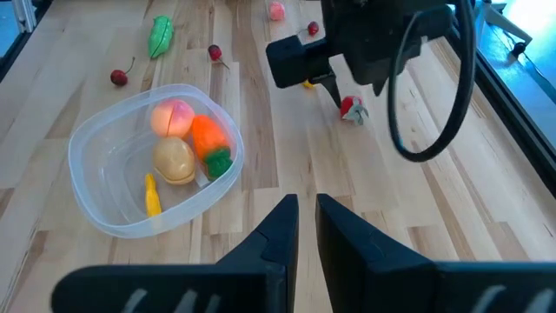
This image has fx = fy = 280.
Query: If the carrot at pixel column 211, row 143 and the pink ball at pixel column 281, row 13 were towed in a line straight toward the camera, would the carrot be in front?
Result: yes
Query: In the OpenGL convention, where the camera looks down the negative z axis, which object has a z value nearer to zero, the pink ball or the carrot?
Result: the carrot
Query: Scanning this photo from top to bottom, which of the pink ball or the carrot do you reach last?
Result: the carrot
